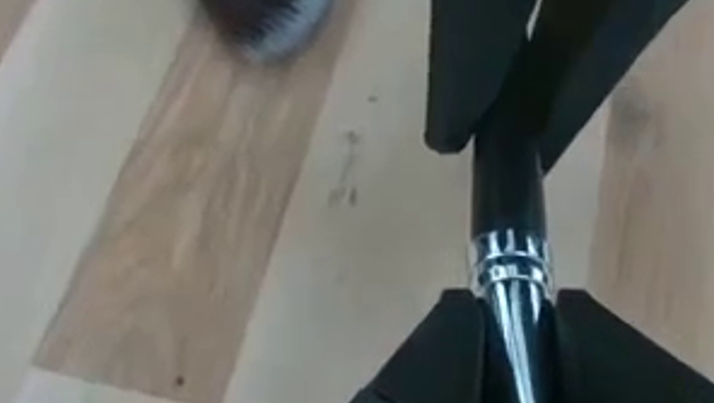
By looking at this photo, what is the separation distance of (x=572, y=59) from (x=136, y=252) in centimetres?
12.4

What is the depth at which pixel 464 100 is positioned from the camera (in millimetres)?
137

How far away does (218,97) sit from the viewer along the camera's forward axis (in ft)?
0.755

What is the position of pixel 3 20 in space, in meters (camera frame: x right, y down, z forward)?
(-0.100, -0.052, 0.234)

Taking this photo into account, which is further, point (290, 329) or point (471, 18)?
point (290, 329)

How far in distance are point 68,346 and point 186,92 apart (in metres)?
0.076

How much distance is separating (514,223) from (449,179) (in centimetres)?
11.2

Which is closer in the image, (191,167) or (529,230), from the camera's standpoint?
(529,230)

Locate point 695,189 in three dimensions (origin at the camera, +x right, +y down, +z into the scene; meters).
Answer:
(0.105, -0.004, 0.233)

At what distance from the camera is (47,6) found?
9.36 inches

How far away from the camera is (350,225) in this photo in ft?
0.712

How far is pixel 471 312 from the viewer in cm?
9.6

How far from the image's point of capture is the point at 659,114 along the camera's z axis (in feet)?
0.801

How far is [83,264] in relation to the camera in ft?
0.675

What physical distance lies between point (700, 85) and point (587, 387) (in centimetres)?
20.1

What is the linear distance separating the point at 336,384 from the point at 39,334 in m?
0.072

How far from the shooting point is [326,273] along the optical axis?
0.691 feet

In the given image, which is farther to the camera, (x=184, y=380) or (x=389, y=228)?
(x=389, y=228)

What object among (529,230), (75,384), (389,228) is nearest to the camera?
(529,230)

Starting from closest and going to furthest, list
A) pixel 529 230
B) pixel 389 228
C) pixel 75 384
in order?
pixel 529 230
pixel 75 384
pixel 389 228

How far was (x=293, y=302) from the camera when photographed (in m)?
0.206

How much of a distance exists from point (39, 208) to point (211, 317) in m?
0.053

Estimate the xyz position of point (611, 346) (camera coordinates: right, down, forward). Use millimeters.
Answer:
(28, 16, 83)
